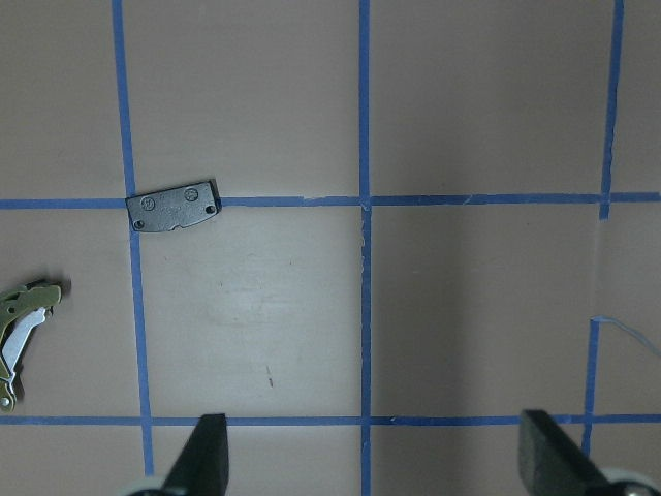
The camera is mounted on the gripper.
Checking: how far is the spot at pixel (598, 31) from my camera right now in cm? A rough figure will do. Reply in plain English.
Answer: The range from the camera to the spot at pixel (598, 31) is 46 cm.
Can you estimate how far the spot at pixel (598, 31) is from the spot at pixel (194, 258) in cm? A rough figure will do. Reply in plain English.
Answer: The spot at pixel (194, 258) and the spot at pixel (598, 31) are 46 cm apart.
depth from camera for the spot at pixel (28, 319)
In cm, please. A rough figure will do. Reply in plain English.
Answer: In camera coordinates, the spot at pixel (28, 319) has a depth of 49 cm.
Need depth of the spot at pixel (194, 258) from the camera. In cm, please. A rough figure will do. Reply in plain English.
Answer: In this image, the depth of the spot at pixel (194, 258) is roughly 50 cm.
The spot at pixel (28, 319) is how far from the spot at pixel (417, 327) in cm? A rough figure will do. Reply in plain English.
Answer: In the real scene, the spot at pixel (417, 327) and the spot at pixel (28, 319) are separated by 41 cm, point to point.
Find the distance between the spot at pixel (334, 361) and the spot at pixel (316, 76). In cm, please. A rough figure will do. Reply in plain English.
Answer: The distance separating the spot at pixel (334, 361) and the spot at pixel (316, 76) is roughly 29 cm.
